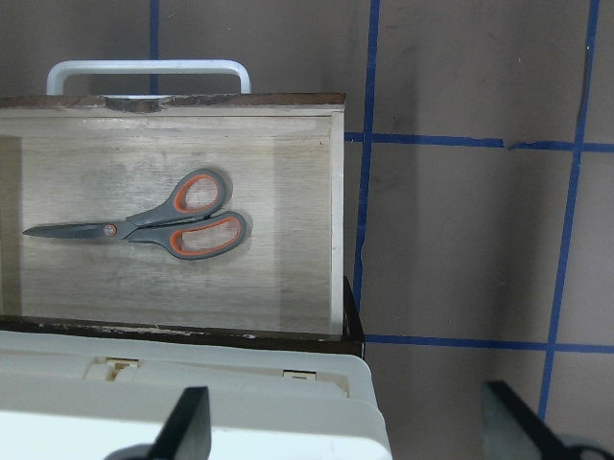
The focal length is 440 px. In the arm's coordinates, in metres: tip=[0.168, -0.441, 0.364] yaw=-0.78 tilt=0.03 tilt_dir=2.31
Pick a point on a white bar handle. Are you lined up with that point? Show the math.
White bar handle: pixel (64, 69)
Where the gripper would land: (332, 278)
Offset right in the picture ≈ -0.266 m
Offset up in the picture ≈ 0.197 m
Picture right, in the arm's axes = (cos(yaw), sin(yaw)) = (cos(-0.78), sin(-0.78)) = (0.711, -0.703)
Picture up, in the arm's axes = (-sin(yaw), cos(yaw)) = (0.703, 0.711)
Move = offset right × picture right + offset up × picture up = -0.266 × (0.711, -0.703) + 0.197 × (0.703, 0.711) = (-0.051, 0.327) m
Goal = tip + move = (0.168, -0.441) + (-0.051, 0.327) = (0.117, -0.114) m
Length of the move = √((-0.051)² + 0.327²) = 0.331 m
Lined up (within 0.02 m)? 0.331 ≥ 0.02, so no
